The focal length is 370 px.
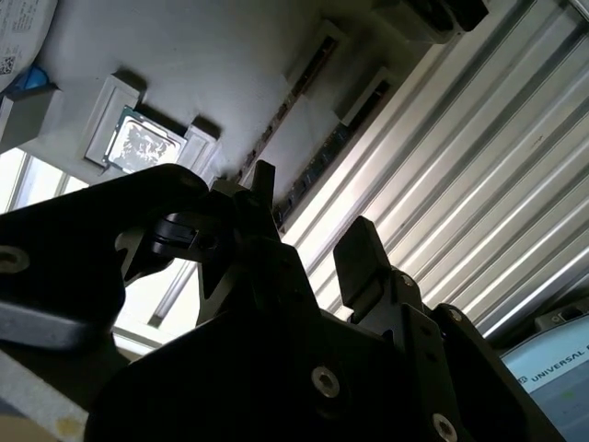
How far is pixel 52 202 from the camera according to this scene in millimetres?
81

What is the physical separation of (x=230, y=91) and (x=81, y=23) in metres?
0.081

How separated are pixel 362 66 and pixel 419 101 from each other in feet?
0.141

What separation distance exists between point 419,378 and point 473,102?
20.1 centimetres

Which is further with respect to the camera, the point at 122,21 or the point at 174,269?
the point at 174,269

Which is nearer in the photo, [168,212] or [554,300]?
[168,212]

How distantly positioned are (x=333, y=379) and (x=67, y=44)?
8.43 inches

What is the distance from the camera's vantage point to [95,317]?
62 millimetres

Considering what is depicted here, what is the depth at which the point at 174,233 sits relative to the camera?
0.101 m

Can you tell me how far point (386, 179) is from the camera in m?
0.243

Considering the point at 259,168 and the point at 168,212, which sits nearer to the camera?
the point at 168,212

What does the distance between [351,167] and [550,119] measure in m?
0.130

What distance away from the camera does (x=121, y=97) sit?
0.639 ft

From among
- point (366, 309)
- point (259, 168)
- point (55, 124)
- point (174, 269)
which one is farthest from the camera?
point (174, 269)

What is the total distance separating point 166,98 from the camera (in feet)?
0.673

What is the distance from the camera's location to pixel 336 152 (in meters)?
0.204

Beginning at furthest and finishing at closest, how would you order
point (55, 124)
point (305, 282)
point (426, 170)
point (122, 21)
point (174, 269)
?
point (174, 269)
point (426, 170)
point (55, 124)
point (122, 21)
point (305, 282)

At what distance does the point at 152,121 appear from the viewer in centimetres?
20.3

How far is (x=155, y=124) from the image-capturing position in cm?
20.3

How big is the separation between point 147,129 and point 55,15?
0.226 ft

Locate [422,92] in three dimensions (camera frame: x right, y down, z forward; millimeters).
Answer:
(78, -77, 217)

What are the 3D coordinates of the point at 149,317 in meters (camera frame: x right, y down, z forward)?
(-0.116, 0.078, 0.291)

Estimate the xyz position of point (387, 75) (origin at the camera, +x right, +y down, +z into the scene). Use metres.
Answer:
(0.048, -0.074, 0.186)
